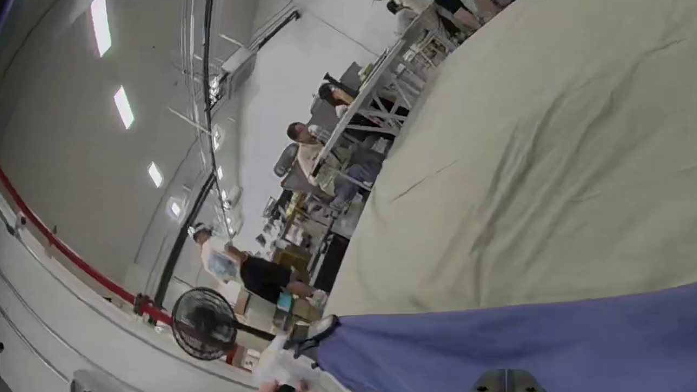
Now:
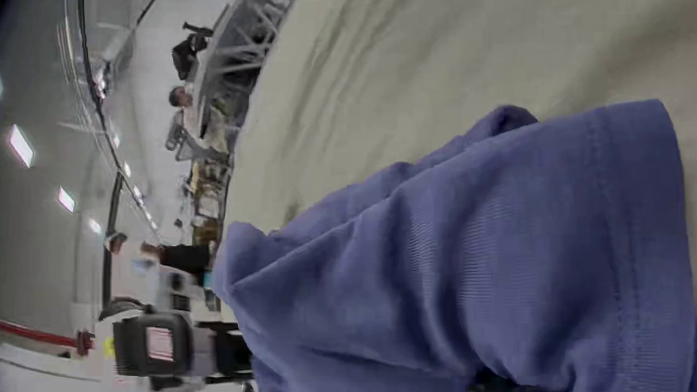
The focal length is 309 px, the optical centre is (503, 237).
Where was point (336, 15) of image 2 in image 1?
[525, 142]
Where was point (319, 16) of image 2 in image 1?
[496, 129]
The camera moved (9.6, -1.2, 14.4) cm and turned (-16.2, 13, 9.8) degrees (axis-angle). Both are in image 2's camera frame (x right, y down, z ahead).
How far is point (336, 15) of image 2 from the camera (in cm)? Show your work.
In image 1: (525, 142)
Lens distortion: too large to triangulate
Estimated depth ≈ 27.5 cm
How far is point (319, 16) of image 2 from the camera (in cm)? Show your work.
In image 1: (496, 129)
Lens distortion: too large to triangulate
Estimated depth ≈ 33.4 cm
